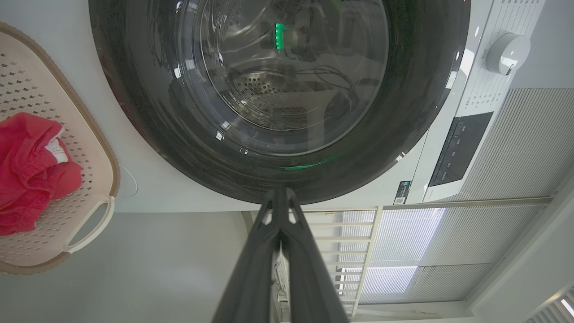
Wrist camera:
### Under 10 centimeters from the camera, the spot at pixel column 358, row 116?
Nope.

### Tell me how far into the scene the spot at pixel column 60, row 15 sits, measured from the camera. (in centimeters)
31.7 centimeters.

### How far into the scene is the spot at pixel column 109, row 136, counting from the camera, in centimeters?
39.4 centimeters.

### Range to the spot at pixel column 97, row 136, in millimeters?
369 millimeters.

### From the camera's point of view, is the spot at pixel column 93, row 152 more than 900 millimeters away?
Nope.

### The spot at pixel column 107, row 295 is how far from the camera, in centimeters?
53.7 centimeters.

